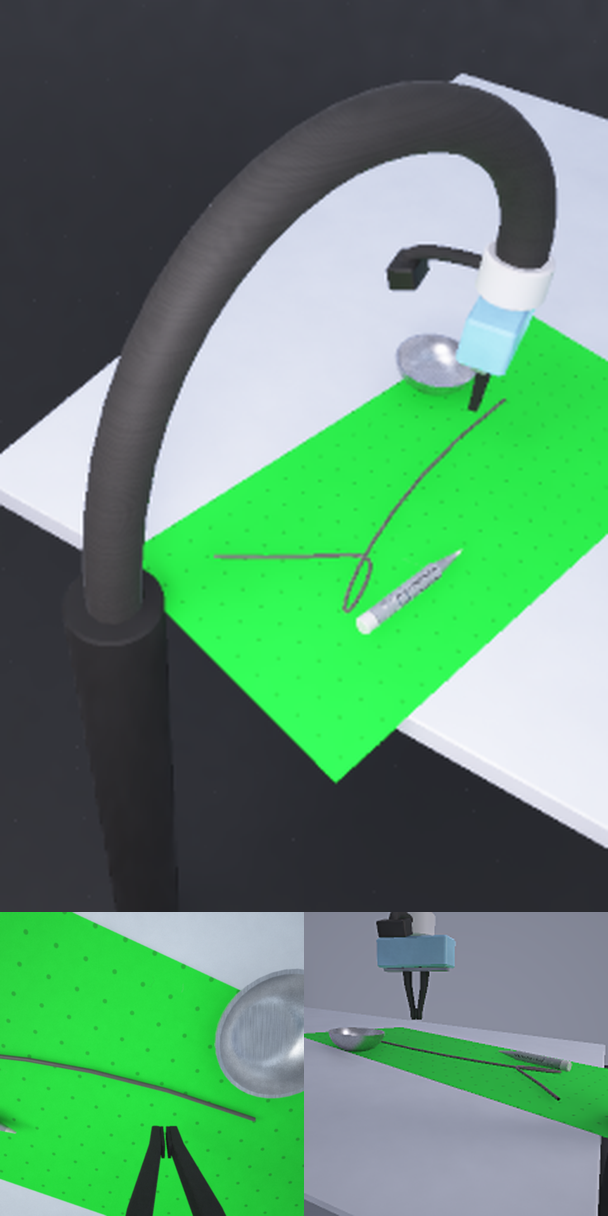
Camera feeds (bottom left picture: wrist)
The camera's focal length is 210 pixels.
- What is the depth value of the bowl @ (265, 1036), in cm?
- 17.8 cm
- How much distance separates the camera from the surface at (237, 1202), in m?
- 0.241 m
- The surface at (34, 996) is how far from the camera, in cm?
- 18.0 cm
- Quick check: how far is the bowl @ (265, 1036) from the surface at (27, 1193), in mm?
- 318 mm
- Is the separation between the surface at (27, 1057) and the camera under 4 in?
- no
